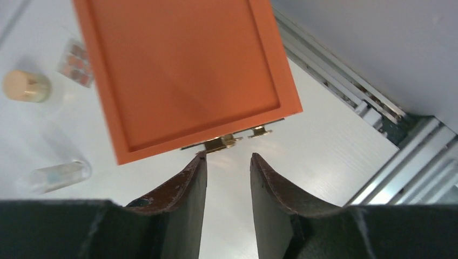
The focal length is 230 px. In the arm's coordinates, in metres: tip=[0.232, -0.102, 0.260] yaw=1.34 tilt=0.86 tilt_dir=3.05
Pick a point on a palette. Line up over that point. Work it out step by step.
Palette: at (75, 68)
Spot straight below the gripper: (251, 133)
Error right in the image: about -0.344 m
Error up in the image: about 0.121 m
Image right, in the arm's axes = (cos(yaw), sin(yaw)) = (cos(1.34), sin(1.34)) = (0.229, 0.973)
Image up, in the arm's axes = (-sin(yaw), cos(yaw)) = (-0.973, 0.229)
Move = error right * image right + error up * image up = -0.344 * (0.229, 0.973) + 0.121 * (-0.973, 0.229) = (-0.197, -0.307) m
New position = tip + move = (0.232, -0.102) + (-0.197, -0.307) = (0.035, -0.409) m
Distance to move = sqrt((-0.197)^2 + (-0.307)^2) = 0.365 m
Lined up to begin with (within 0.02 m)? 0.365 >= 0.02, so no
